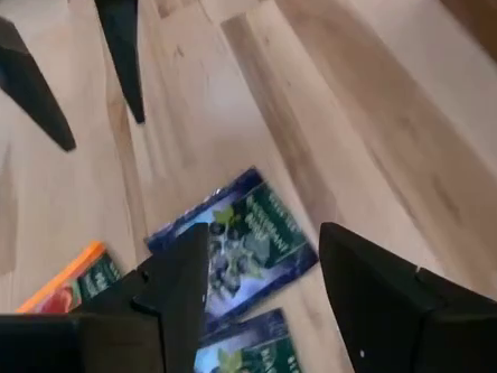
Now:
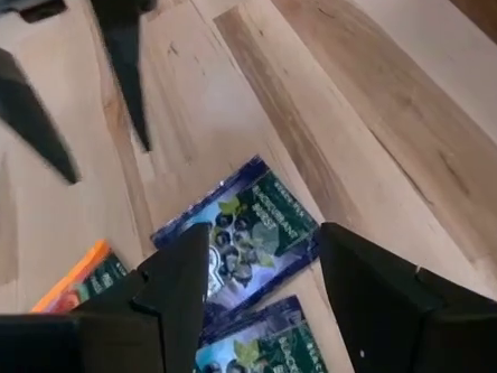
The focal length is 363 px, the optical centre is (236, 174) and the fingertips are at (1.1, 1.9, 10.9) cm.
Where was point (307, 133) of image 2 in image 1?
[304, 147]
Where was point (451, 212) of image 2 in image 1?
[439, 235]
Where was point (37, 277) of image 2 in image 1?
[34, 270]
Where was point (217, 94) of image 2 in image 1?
[220, 101]
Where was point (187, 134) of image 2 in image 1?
[187, 140]
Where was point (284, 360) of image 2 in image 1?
[266, 371]
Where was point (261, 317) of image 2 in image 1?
[246, 328]
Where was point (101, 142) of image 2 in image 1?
[102, 140]
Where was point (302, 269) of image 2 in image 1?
[289, 283]
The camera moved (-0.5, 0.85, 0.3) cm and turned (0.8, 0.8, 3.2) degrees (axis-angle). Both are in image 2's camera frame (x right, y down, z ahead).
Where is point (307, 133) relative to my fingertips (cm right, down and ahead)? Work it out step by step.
Same point in image 1: (304, 147)
Lens distortion: small
With the camera's turn undone = (304, 147) rotated by (-0.8, -0.8, -3.2) degrees = (297, 149)
Parallax in y = 149 - 133 = 16 px
Pixels from centre = 149 - 174 = -25 px
Depth = (focal length * move down - pixels from centre * move ahead) / parallax = (363 * 0.85 - (-25) * 0.3) / 16 = (308.55 - (-7.5)) / 16 = 316.05 / 16 = 19.8 cm
Right of the camera = (x - centre x) * depth / focal length = (307 - 236) * 19.8 / 363 = 3.9 cm
Down from the camera = (y - centre y) * depth / focal length = (133 - 174) * 19.8 / 363 = -2.2 cm
Offset = (right, down, depth) - fingertips = (3.9, -2.2, 19.8) - (1.1, 1.9, 10.9) = (2.8, -4.1, 8.9) cm
Is that point where the fingertips would close? no
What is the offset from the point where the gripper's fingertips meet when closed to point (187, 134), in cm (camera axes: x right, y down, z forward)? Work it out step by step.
Same point in image 1: (187, 140)
Lens distortion: small
With the camera's turn undone = (187, 140) rotated by (-0.8, -0.8, -3.2) degrees = (180, 148)
Parallax in y = 148 - 134 = 14 px
Pixels from centre = 148 - 174 = -26 px
Depth = (focal length * move down - pixels from centre * move ahead) / parallax = (363 * 0.85 - (-26) * 0.3) / 14 = (308.55 - (-7.8)) / 14 = 316.35 / 14 = 22.6 cm
Right of the camera = (x - centre x) * depth / focal length = (187 - 236) * 22.6 / 363 = -3.1 cm
Down from the camera = (y - centre y) * depth / focal length = (134 - 174) * 22.6 / 363 = -2.5 cm
Offset = (right, down, depth) - fingertips = (-3.1, -2.5, 22.6) - (1.1, 1.9, 10.9) = (-4.2, -4.4, 11.7) cm
Is that point where the fingertips would close? no
